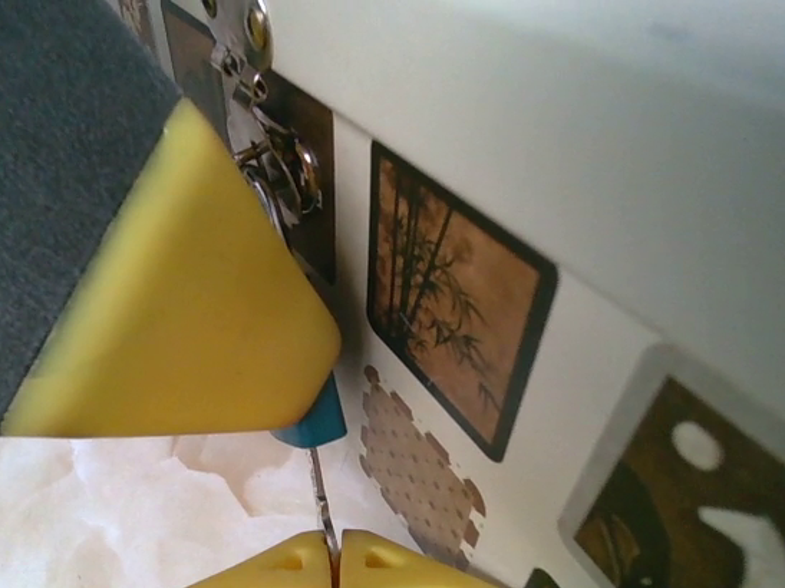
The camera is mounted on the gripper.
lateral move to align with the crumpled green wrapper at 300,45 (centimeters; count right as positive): not in the image
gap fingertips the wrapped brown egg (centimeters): not in the image
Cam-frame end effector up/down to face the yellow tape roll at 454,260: no yellow tape roll in view
